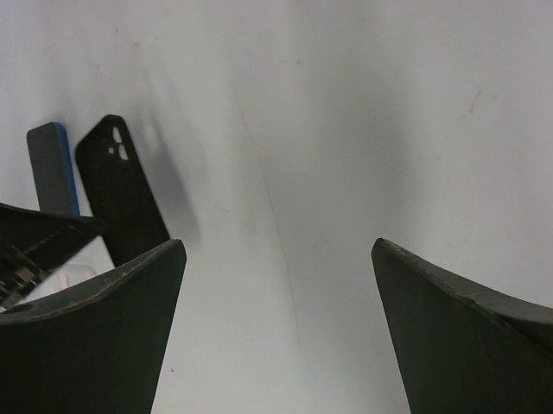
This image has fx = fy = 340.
- the camera and the spot at (x=437, y=272) more than 2.4 in apart? Answer in JSON.
- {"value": true}
- In three-dimensional space, how far apart are the spot at (x=435, y=90) and the spot at (x=512, y=221)? Give it in inches. Round it. Answer in JSON.
- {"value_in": 4}
- which is nearer, the spot at (x=435, y=90) or the spot at (x=334, y=309)
Answer in JSON.
- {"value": "spot at (x=435, y=90)"}
- Does the spot at (x=278, y=138) lie farther from the camera than the spot at (x=521, y=219)? Answer in JSON.
- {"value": true}
- Can you tell how far the spot at (x=412, y=251) is from the camera? Give it in inches. Round it. Answer in JSON.
- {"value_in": 10}
